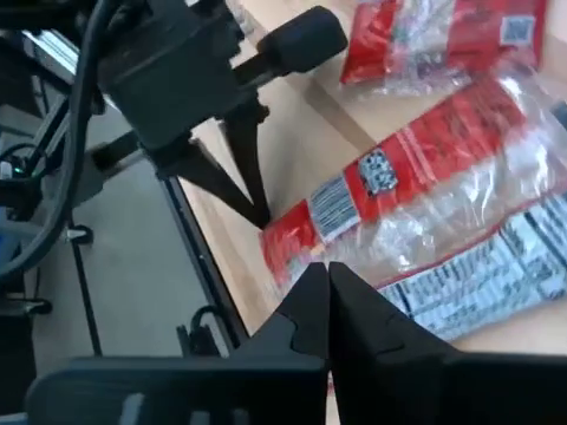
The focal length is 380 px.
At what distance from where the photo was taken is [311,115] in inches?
10.62

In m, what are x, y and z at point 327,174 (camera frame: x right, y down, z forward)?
(0.029, -0.025, 0.251)

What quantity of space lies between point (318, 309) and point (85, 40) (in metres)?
0.16

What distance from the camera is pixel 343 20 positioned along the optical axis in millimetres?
263

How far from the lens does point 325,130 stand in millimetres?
258

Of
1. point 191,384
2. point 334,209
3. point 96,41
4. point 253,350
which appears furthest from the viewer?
point 334,209

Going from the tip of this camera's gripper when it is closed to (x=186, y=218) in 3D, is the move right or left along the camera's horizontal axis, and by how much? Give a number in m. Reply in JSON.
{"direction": "left", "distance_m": 0.093}

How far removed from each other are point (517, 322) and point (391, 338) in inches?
5.96

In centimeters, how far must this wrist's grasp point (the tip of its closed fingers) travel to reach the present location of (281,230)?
14.7

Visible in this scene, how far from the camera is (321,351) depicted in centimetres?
6.0

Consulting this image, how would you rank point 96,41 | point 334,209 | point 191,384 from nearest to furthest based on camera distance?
point 191,384, point 96,41, point 334,209

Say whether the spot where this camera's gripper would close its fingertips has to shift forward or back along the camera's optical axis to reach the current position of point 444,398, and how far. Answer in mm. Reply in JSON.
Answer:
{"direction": "back", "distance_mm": 70}

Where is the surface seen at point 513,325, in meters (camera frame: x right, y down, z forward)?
(0.110, 0.054, 0.180)

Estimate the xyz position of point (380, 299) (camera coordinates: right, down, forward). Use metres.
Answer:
(0.021, 0.018, 0.080)

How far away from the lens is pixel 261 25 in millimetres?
314

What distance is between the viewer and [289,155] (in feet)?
0.90

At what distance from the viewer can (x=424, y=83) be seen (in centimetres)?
21.7

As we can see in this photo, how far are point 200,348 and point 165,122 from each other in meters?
0.14

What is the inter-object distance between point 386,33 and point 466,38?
1.86 inches

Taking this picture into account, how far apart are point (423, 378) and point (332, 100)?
236 mm

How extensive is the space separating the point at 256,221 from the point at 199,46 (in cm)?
12.4

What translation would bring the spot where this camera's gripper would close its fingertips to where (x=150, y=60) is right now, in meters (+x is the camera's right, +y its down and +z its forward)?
(-0.074, -0.091, 0.071)

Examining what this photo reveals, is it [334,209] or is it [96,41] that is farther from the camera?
[334,209]

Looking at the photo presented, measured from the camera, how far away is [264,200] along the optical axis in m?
0.27

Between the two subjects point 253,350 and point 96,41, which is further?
point 96,41

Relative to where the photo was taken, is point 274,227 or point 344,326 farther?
point 274,227

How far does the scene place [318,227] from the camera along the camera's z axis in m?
0.23
